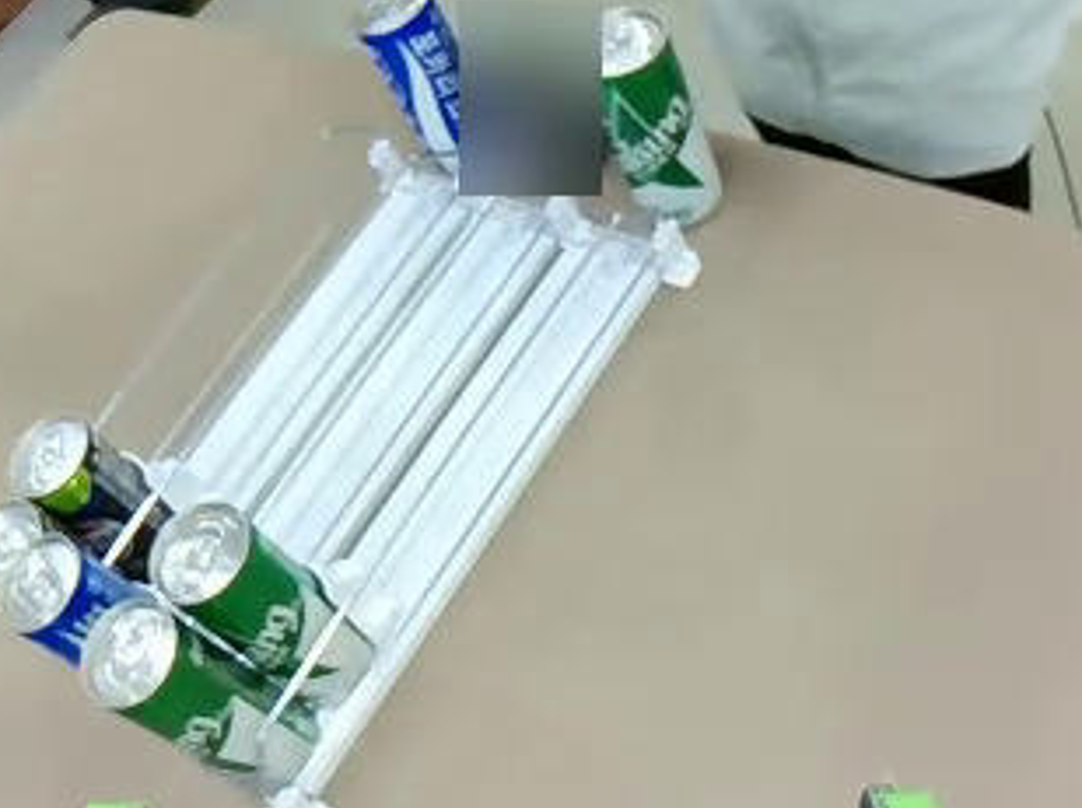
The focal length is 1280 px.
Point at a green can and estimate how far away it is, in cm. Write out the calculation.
Location: (211, 568)
Edge pixels: (227, 642), (297, 564)
Apparent size = sqrt((297 - 227)^2 + (642 - 564)^2) = 105 px
Actual size: about 4.8 cm
Depth = focal length * actual size / apparent size = 1280 * 4.8 / 105 = 58.5 cm
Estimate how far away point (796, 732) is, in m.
0.560
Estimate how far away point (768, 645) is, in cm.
58.6
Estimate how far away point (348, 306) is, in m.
0.787
